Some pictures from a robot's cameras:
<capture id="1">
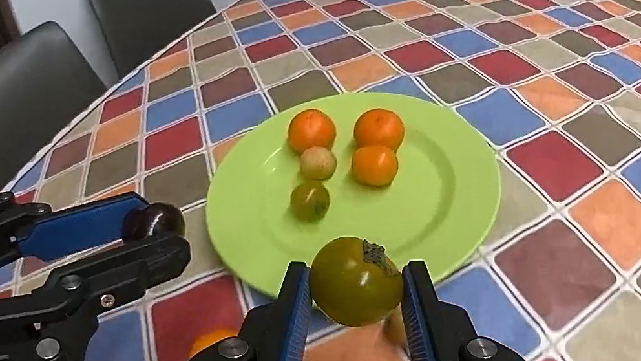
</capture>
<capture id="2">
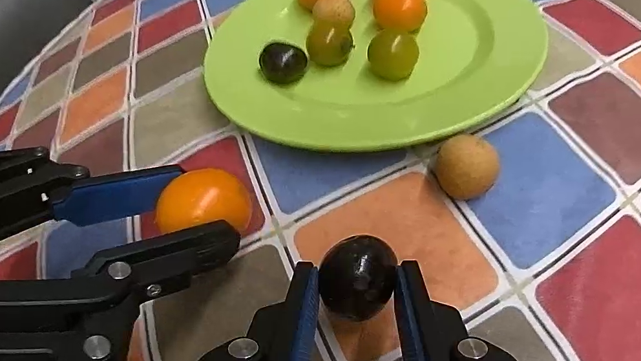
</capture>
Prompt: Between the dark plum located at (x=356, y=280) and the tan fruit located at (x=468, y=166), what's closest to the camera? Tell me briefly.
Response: Looks like the dark plum.

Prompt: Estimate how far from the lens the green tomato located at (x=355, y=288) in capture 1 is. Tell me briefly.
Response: Its depth is about 10.4 centimetres.

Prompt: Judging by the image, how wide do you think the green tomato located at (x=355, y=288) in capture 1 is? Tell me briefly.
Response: I'd put it at 2.6 centimetres.

